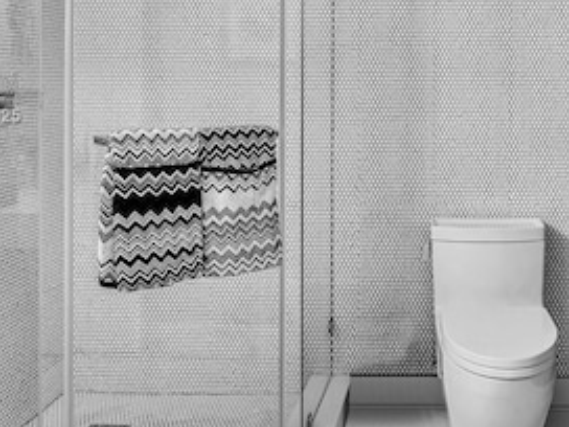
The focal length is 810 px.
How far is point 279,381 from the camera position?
8.62ft

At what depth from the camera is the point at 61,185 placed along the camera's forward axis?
2.19 metres

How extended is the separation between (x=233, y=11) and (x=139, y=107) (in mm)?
390

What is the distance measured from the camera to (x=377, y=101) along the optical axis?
3.15 metres

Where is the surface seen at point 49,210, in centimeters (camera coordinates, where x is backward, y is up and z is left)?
(-220, 2, 58)

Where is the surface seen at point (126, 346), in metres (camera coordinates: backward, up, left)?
(-2.30, -0.34, 0.40)

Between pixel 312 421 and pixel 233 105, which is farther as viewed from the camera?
pixel 312 421

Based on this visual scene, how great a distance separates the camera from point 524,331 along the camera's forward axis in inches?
105

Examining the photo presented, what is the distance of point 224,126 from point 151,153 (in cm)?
23

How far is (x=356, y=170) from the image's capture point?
3.21 metres

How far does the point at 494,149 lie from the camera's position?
310cm

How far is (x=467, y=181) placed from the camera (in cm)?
314

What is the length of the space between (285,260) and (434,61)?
1034mm

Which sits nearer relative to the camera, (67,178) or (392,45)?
(67,178)

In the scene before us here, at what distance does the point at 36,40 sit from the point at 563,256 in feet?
6.76

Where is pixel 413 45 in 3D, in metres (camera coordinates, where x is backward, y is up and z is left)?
(-3.10, 0.66, -0.50)

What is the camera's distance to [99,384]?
2.27 metres

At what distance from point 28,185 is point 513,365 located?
144 cm

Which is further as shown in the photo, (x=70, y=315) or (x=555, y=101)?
(x=555, y=101)

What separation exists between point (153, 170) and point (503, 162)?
4.77 ft

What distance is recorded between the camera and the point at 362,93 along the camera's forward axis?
316cm
